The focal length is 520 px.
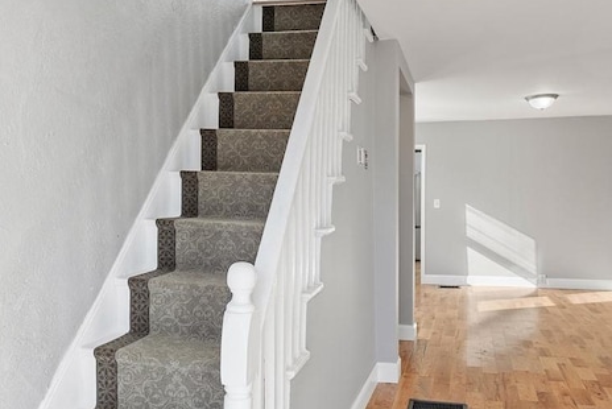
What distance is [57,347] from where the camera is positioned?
184cm

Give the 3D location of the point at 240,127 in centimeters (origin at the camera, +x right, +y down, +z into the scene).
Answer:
(-36, -44, 297)

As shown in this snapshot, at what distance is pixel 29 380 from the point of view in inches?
67.2

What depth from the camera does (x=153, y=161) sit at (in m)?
2.48

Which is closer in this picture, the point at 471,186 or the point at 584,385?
the point at 584,385

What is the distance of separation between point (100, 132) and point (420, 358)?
2.84m

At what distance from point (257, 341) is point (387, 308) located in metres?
2.19

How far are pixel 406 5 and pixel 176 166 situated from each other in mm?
1480

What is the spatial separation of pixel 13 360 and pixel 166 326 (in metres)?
0.59

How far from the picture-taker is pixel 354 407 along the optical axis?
2.74 metres

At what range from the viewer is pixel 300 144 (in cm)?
181

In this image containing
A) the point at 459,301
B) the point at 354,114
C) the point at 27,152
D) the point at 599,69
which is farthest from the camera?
the point at 459,301

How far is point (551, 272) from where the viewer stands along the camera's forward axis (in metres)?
6.64

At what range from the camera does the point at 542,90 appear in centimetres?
490

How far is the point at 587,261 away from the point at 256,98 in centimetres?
548

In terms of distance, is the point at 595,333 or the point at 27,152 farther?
the point at 595,333

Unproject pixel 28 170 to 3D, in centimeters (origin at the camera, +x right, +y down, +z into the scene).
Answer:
(-86, -11, 170)

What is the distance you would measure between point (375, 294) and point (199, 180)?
1.44 meters

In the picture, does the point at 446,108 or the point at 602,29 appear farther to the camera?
the point at 446,108

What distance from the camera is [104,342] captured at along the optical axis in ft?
6.61

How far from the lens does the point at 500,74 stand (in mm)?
4304

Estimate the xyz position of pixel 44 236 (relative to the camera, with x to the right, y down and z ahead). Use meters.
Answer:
(-0.85, 0.11, 1.77)

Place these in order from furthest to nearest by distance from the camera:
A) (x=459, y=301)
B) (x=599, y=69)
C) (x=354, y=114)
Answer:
(x=459, y=301)
(x=599, y=69)
(x=354, y=114)
